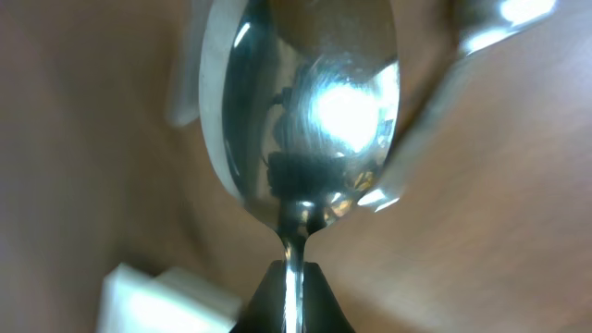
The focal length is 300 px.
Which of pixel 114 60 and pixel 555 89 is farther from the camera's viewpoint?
pixel 114 60

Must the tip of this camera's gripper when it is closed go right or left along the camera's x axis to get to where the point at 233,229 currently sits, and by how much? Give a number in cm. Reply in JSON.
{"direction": "left", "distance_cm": 5.3}

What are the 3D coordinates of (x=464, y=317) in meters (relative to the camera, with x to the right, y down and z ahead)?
(0.142, 0.126, 0.246)

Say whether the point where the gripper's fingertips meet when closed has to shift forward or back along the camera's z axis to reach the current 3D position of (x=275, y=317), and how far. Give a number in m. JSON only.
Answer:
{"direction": "back", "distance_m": 0.034}

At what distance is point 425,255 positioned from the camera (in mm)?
233

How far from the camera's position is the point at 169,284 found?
28.6 cm

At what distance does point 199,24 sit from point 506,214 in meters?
0.25

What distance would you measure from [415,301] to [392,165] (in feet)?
0.41

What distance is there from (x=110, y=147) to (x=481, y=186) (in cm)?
29.8

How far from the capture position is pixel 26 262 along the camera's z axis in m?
0.35

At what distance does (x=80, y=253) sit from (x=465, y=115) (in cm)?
39.0

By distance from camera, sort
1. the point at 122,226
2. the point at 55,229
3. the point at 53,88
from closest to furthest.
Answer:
the point at 53,88 → the point at 122,226 → the point at 55,229

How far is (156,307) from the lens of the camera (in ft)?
0.85

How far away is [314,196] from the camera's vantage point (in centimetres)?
8.9

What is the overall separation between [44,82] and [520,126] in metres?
0.36

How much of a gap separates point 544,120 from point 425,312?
172 millimetres

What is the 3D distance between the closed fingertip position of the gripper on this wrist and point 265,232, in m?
0.17

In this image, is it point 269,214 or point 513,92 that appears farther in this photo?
point 513,92

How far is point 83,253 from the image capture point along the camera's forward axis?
0.32 meters

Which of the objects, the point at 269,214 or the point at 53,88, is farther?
the point at 53,88

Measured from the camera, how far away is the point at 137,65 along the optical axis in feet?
0.75

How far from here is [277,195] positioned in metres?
0.09

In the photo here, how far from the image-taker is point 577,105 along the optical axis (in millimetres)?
176

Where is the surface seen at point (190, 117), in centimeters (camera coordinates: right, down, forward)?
(-8.1, -3.7, 23.5)

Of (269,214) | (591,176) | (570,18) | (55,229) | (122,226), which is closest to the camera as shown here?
(269,214)

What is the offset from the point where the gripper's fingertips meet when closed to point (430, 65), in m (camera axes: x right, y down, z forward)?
(0.085, -0.097, 0.090)

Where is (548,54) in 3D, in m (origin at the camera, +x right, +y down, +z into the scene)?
(0.146, -0.064, 0.170)
